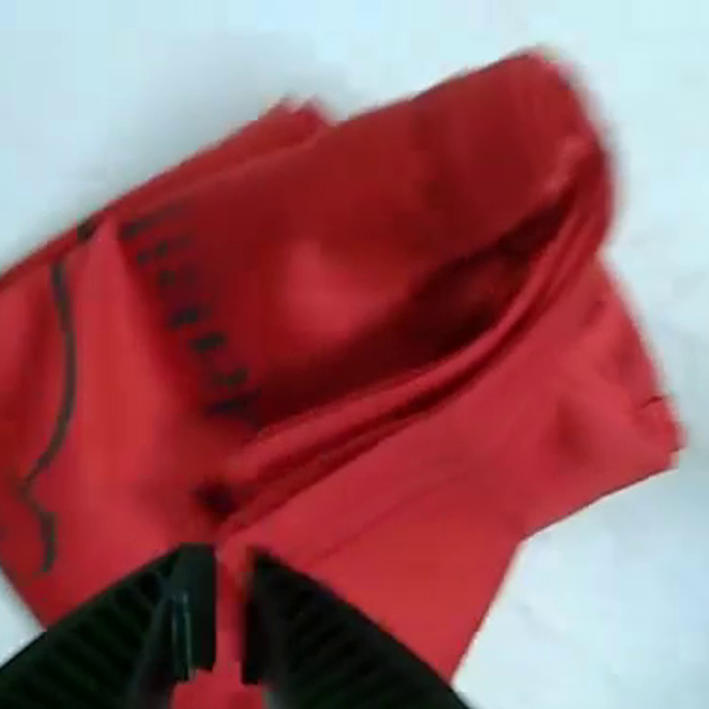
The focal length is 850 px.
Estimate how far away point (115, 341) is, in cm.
19.7
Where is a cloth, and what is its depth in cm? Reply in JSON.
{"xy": [343, 348], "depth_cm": 18.5}
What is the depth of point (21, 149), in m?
0.203
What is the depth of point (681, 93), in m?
0.191
